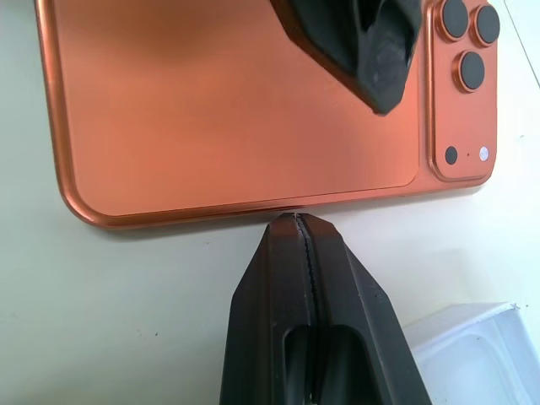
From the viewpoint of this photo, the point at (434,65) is 13 cm away.
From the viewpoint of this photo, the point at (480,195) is 16 cm away.
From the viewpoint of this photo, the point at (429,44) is 14 cm away.
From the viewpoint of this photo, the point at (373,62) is 7 cm away.
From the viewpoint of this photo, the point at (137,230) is 9 cm away.
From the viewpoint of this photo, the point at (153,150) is 8 cm away.
